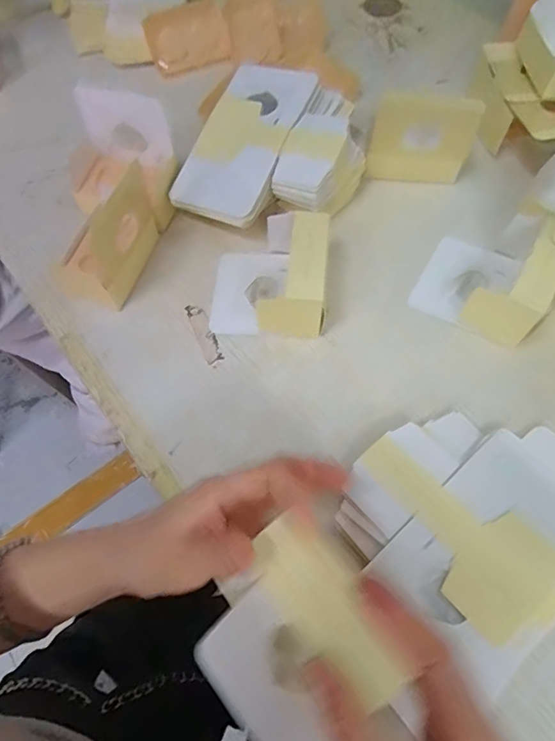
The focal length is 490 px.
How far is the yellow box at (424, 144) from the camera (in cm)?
49.0
